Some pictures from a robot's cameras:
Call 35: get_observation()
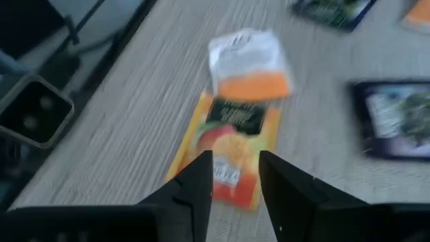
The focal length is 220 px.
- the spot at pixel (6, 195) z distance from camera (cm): 16.4
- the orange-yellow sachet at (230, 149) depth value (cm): 15.4
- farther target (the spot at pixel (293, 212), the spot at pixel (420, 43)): spot at pixel (420, 43)
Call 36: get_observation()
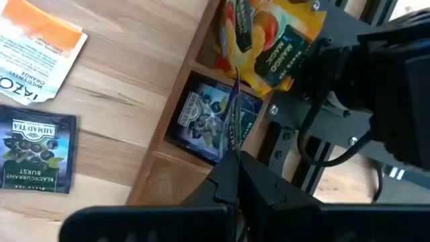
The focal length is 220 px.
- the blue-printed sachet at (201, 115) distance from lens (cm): 17.8
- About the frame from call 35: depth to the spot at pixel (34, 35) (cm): 27.2
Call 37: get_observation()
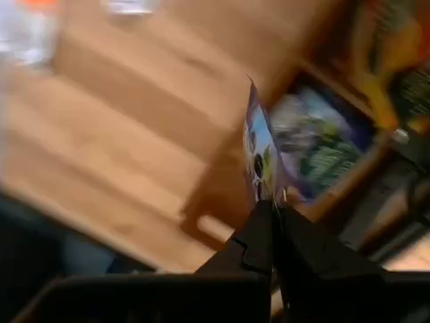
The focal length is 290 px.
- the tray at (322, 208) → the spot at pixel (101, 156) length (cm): 22.2
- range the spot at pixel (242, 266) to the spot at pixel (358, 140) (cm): 13.6
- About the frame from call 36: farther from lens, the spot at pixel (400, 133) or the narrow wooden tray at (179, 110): narrow wooden tray at (179, 110)
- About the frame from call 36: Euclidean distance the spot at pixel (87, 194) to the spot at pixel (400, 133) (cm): 25.4
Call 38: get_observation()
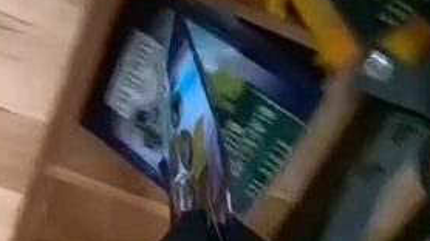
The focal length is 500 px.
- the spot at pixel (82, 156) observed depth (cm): 17.2
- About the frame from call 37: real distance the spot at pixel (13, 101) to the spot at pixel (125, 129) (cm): 11.5
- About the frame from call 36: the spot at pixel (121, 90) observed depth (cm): 20.4
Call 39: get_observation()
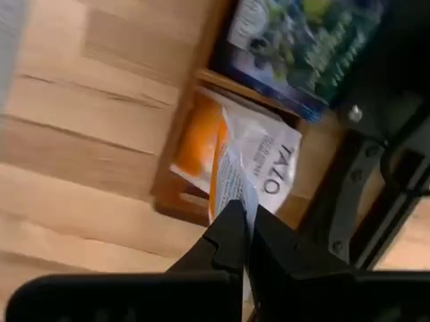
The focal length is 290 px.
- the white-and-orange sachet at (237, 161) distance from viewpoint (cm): 11.3
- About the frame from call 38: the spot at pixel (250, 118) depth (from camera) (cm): 15.0
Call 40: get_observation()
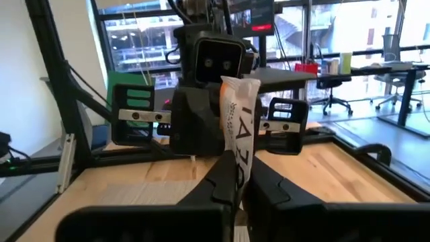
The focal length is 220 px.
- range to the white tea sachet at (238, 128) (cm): 9.4
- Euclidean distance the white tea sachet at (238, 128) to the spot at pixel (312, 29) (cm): 373.2
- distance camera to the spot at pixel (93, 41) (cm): 294.1
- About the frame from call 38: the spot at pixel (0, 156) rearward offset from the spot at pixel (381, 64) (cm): 4.4
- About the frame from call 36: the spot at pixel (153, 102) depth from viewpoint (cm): 21.2
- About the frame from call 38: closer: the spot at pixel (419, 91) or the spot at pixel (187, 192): spot at pixel (187, 192)
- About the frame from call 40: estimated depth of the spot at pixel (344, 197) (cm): 42.7
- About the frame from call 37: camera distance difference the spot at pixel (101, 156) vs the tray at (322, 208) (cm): 4.8
